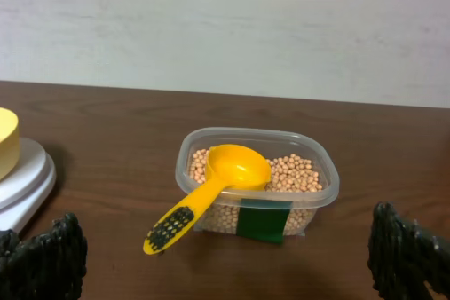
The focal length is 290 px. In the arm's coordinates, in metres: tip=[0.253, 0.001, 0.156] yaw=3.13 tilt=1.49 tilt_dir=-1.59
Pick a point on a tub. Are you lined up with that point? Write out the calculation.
Tub: pixel (297, 175)
Spot straight below the gripper: below the picture
Offset right in the picture ≈ 0.090 m
Offset up in the picture ≈ 0.191 m
Picture right, in the arm's axes = (cos(yaw), sin(yaw)) = (cos(3.13), sin(3.13)) = (-1.000, 0.012)
Picture up, in the arm's axes = (-sin(yaw), cos(yaw)) = (-0.012, -1.000)
Move = offset right * picture right + offset up * picture up = 0.090 * (-1.000, 0.012) + 0.191 * (-0.012, -1.000) = (-0.092, -0.190) m
New position = tip + move = (0.253, 0.001) + (-0.092, -0.190) = (0.161, -0.189) m
Distance to move = sqrt((-0.092)^2 + (-0.190)^2) = 0.211 m
Lined up (within 0.02 m)? 0.211 >= 0.02, so no
